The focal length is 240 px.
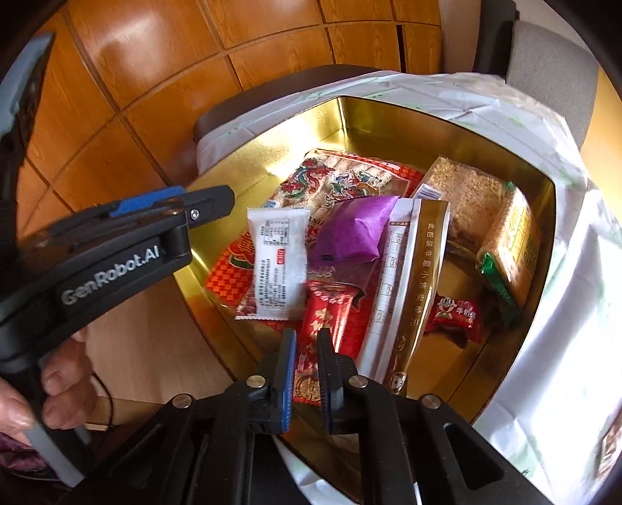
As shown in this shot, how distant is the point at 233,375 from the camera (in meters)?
0.102

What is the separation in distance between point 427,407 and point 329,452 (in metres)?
0.076

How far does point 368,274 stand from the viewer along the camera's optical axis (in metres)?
0.160

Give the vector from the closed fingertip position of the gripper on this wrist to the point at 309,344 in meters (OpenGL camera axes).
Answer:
(0.001, -0.005, -0.003)

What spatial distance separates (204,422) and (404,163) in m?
0.273

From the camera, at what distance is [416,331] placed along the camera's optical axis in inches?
4.59

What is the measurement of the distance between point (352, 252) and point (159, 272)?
0.369ft

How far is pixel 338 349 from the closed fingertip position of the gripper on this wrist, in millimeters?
20

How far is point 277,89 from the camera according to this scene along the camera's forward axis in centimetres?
51.1

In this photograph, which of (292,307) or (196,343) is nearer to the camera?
(292,307)

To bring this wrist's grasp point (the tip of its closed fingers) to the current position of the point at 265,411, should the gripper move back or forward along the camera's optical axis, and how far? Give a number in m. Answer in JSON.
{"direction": "back", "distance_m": 0.062}

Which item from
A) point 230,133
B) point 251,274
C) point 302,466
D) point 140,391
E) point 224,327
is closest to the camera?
point 302,466

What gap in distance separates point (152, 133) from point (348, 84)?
0.626 meters

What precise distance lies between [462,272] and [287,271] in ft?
0.430

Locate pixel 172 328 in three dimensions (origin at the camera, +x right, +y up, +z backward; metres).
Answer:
(-0.534, -0.227, -0.833)

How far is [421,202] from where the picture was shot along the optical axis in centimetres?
15.4

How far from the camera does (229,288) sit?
182 mm

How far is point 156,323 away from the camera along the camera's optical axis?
2.815 ft

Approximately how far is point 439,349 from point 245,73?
2.914ft

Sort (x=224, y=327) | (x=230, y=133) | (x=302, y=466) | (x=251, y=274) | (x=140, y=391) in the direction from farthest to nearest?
(x=140, y=391) → (x=230, y=133) → (x=251, y=274) → (x=224, y=327) → (x=302, y=466)

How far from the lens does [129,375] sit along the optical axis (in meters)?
0.765

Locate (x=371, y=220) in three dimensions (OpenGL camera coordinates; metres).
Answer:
(0.043, 0.033, -0.149)

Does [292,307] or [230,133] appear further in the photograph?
[230,133]

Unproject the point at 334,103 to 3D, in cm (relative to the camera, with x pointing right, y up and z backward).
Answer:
(3.7, 21.7, -25.1)

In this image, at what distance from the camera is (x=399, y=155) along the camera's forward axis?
23.5 centimetres

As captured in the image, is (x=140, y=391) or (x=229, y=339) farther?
(x=140, y=391)

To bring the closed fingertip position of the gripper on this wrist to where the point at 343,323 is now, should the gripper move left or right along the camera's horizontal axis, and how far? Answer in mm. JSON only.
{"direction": "right", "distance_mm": 21}
